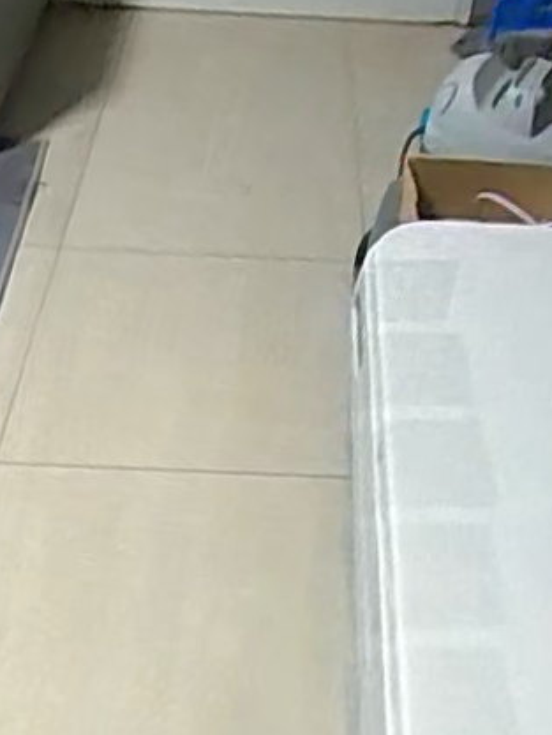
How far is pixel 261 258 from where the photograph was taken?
1895 mm

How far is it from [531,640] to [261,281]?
153.8 centimetres

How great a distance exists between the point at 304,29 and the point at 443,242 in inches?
92.52

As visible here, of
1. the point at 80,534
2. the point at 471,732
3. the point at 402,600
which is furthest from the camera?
the point at 80,534

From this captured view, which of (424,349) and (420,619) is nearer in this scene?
(420,619)

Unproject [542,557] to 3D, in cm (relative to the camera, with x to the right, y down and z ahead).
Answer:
(9.4, 6.7, 38.4)

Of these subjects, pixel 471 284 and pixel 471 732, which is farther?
pixel 471 284

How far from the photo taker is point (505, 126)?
157.4cm

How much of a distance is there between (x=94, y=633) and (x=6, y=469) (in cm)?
28.8

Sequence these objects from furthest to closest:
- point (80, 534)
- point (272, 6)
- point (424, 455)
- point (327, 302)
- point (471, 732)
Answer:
point (272, 6) → point (327, 302) → point (80, 534) → point (424, 455) → point (471, 732)

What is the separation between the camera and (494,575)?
37.9 cm

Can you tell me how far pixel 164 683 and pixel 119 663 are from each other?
0.202 feet

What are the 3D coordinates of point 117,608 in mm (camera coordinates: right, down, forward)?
(-187, 285, 1303)

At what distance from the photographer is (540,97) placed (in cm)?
154.8

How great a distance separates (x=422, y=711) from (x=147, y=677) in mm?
931

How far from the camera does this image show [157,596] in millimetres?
1320

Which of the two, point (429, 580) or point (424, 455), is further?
point (424, 455)

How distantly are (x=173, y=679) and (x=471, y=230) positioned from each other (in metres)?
0.82

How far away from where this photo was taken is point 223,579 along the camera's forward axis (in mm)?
1344

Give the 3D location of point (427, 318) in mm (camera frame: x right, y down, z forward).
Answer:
(68, -22, 491)

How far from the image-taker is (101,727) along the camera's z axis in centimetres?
116.3

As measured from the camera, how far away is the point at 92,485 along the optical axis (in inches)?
56.92

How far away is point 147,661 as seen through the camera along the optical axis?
124.0 centimetres
